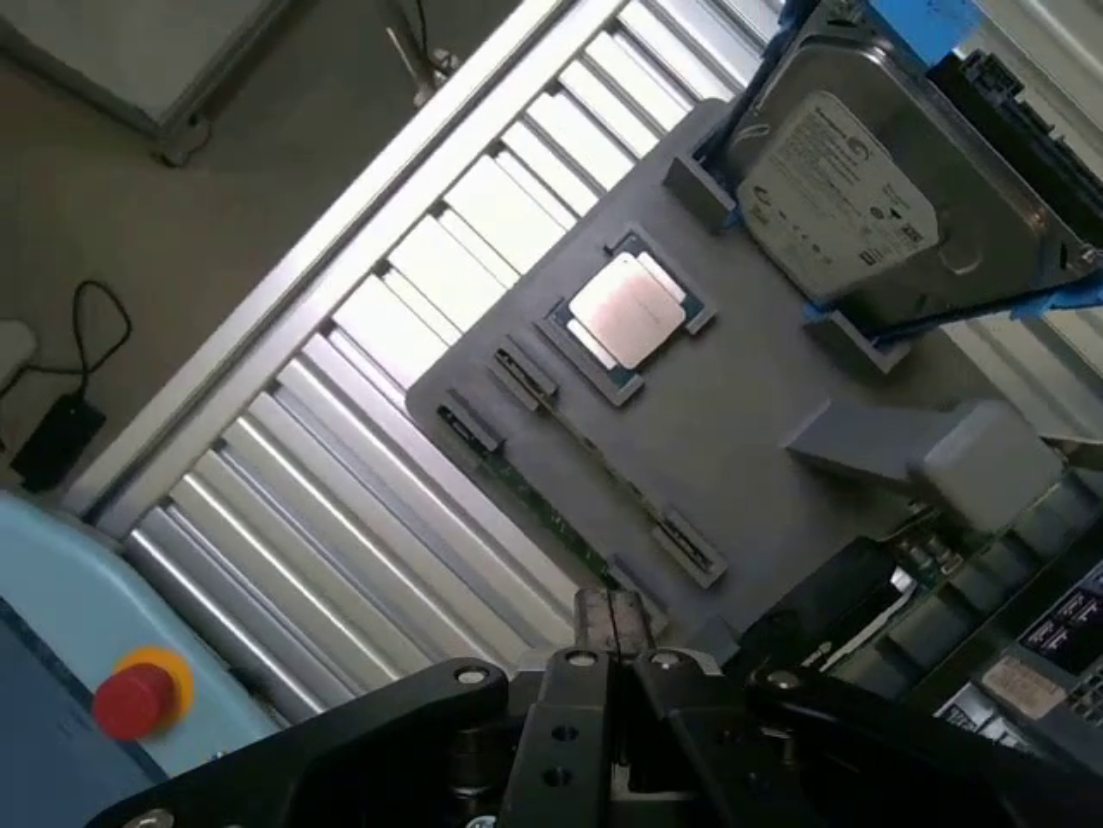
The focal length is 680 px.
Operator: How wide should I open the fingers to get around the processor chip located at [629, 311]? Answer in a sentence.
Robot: From the image, the width of the processor chip located at [629, 311] is estimated at 3.8cm.
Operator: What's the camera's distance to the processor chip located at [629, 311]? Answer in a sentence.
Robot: Seen from the camera, the processor chip located at [629, 311] lies at a depth of 30.4cm.
